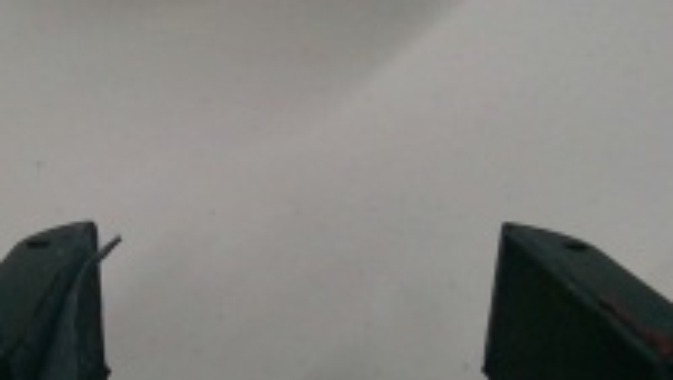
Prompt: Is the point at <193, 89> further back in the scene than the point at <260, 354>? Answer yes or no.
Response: yes

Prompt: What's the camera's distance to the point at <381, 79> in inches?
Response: It's about 7.1 inches away.

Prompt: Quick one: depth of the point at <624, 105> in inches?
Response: Maybe 7.1 inches.

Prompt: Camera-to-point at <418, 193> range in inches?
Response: It's 6.5 inches away.

